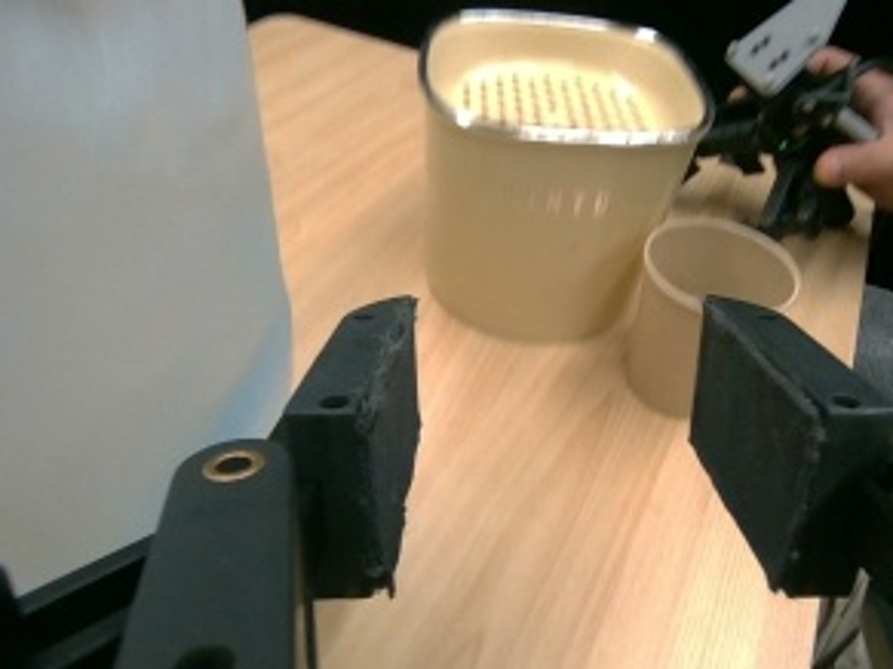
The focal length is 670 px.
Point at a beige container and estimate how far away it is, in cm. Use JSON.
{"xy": [547, 191], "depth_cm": 30.9}
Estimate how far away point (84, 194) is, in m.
0.106
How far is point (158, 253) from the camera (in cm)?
12.8
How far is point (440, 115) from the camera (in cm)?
30.4
